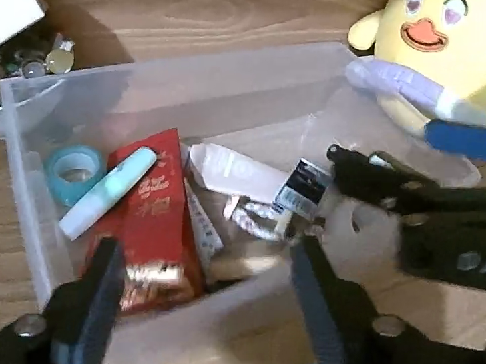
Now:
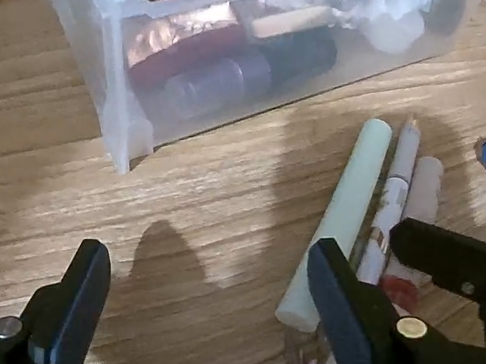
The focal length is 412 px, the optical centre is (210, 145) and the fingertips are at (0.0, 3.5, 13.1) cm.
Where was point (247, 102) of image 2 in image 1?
[200, 330]
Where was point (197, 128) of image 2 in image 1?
[151, 359]
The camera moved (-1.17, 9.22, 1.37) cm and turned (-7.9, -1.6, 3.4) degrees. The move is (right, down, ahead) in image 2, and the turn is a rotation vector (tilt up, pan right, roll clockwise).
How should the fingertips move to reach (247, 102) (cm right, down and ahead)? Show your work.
Same point in image 1: (200, 330)
Lens distortion: too large to triangulate
Estimated depth ≈ 18.5 cm
Right of the camera = (x − centre x) × depth / focal length = (247 − 210) × 18.5 / 412 = 1.7 cm
Down from the camera = (y − centre y) × depth / focal length = (102 − 145) × 18.5 / 412 = -1.9 cm
Offset = (right, down, depth) − fingertips = (1.7, -1.9, 18.5) − (0.0, 3.5, 13.1) = (1.7, -5.4, 5.4) cm
Is that point where the fingertips would close? no
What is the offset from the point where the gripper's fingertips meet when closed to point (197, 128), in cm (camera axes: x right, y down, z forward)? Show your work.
Same point in image 1: (151, 359)
Lens distortion: too large to triangulate
Estimated depth ≈ 18.2 cm
Right of the camera = (x − centre x) × depth / focal length = (197 − 210) × 18.2 / 412 = -0.6 cm
Down from the camera = (y − centre y) × depth / focal length = (128 − 145) × 18.2 / 412 = -0.8 cm
Offset = (right, down, depth) − fingertips = (-0.6, -0.8, 18.2) − (0.0, 3.5, 13.1) = (-0.6, -4.3, 5.1) cm
Is that point where the fingertips would close? no
